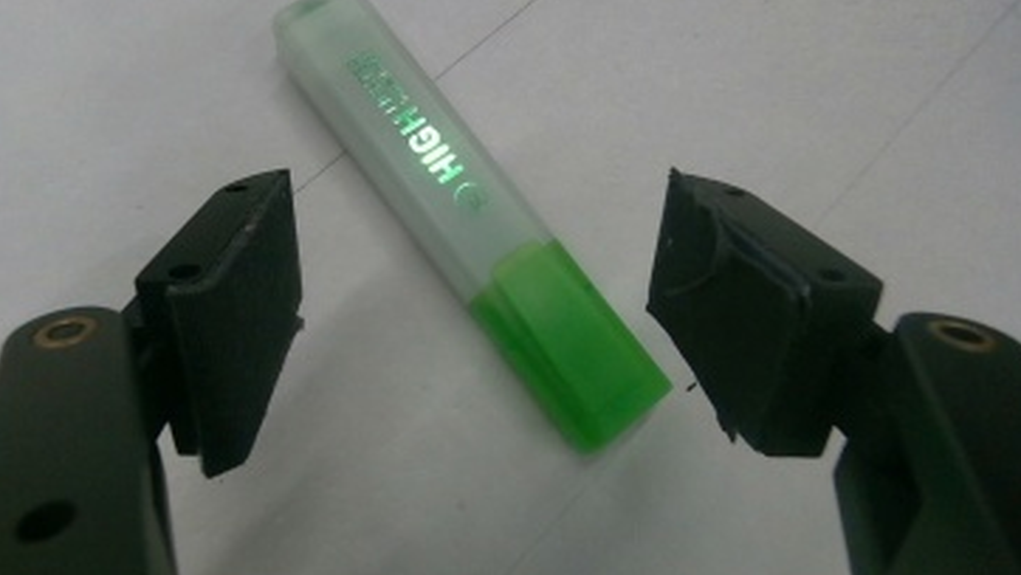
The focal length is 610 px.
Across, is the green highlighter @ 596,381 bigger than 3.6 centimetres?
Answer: nope
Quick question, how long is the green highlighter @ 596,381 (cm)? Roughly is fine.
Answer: A ruler laid along the green highlighter @ 596,381 would read about 12 centimetres.
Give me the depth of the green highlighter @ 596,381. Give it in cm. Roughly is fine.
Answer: The green highlighter @ 596,381 lies at roughly 12 centimetres from the camera.
